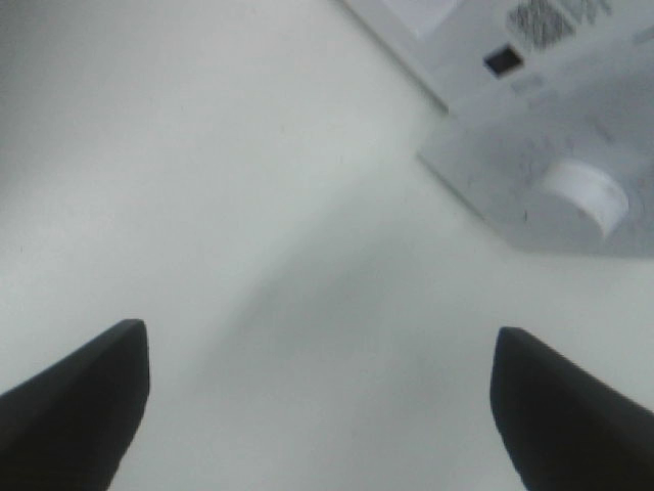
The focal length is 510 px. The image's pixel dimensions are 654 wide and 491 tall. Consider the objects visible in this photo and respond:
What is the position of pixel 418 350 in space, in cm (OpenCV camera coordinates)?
(5.4, 7.2, 30.2)

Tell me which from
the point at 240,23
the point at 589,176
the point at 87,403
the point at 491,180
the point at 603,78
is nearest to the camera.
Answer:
the point at 87,403

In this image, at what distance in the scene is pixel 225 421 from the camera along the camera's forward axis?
273 mm

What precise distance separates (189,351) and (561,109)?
0.21 meters

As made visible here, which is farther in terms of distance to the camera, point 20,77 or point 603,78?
point 20,77

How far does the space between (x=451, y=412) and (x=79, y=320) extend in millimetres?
213

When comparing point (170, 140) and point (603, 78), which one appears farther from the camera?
point (170, 140)

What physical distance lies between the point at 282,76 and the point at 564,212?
0.17 metres

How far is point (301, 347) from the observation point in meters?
0.28

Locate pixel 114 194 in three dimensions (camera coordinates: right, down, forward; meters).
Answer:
(-0.111, -0.017, 0.270)

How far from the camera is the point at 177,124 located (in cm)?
27.9

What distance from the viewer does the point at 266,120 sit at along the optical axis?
0.29 metres

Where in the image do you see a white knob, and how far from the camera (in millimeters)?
(582, 199), 198 millimeters

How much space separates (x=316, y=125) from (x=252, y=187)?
5.1 cm

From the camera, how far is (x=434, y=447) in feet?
0.99

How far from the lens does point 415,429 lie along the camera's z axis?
0.980 feet

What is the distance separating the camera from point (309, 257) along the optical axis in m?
0.29

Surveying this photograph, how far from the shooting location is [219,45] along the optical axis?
28.7 centimetres
